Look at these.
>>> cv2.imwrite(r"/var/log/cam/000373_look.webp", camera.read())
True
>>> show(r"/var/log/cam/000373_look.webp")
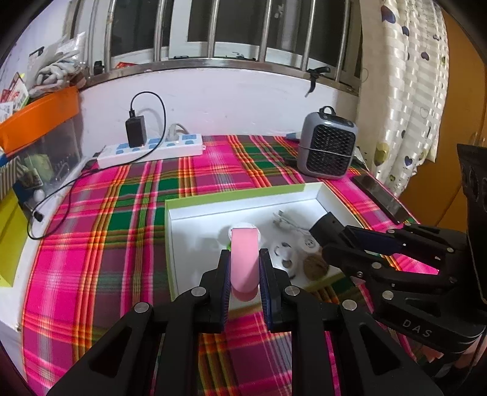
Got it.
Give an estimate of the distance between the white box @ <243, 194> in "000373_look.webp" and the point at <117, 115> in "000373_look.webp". 423 millimetres
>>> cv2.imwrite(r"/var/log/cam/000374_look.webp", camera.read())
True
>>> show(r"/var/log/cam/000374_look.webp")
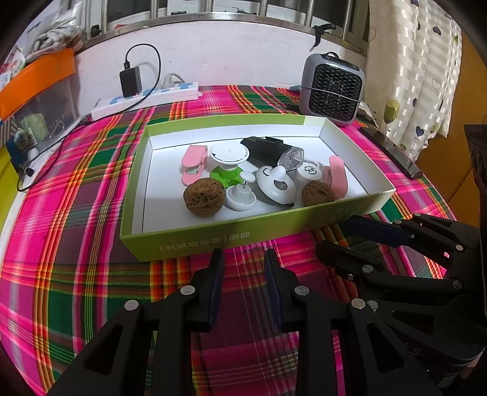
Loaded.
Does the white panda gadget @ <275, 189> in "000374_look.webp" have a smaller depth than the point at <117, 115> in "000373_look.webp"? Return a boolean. true
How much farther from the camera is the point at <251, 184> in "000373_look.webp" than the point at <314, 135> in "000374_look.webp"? 76 millimetres
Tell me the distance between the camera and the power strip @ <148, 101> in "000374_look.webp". 310 millimetres
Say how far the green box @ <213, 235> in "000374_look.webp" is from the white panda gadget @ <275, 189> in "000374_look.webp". 65 millimetres
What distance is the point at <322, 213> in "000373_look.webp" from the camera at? 283 millimetres
